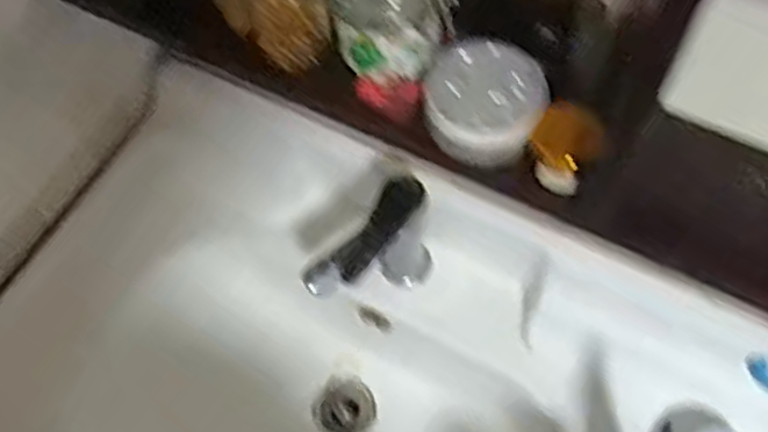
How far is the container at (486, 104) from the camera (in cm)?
50.0
